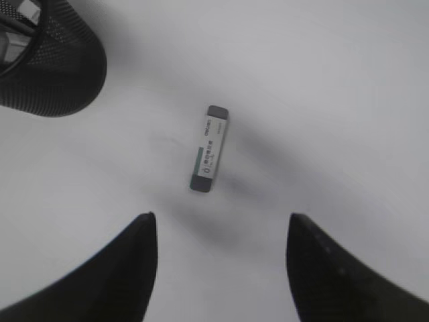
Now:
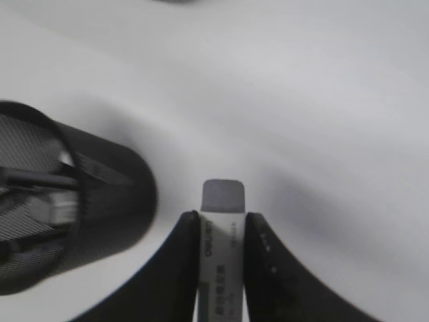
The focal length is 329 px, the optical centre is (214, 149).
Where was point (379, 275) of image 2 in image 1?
[285, 149]
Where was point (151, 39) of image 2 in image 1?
out of view
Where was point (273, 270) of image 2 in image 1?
on the gripper
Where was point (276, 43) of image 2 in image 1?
out of view
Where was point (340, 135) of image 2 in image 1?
[271, 30]
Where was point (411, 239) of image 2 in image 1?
[313, 122]
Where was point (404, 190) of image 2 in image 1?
[315, 83]
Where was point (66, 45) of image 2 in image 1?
out of view
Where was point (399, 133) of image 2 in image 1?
[319, 35]
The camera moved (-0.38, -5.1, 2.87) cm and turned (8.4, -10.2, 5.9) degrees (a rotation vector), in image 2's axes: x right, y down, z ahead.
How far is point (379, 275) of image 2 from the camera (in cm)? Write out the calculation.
Same point in image 1: (285, 149)
Lens distortion: small
Without the rotation = (285, 149) rotated by (-8.4, 10.2, -5.9) degrees = (353, 188)
Disparity in y = 188 - 275 = -87 px
Pixels from centre = 188 - 149 = 39 px
Depth = (focal length · move down - pixels from centre · move ahead) / disparity = (329 · (-5.1) - 39 · 2.87) / (-87) = (-1677.9 - 111.93) / (-87) = -1789.83 / (-87) = 20.6 cm
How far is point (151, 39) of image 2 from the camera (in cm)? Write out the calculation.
Same point in image 1: out of view, so can't triangulate
Depth ≈ 25.6 cm
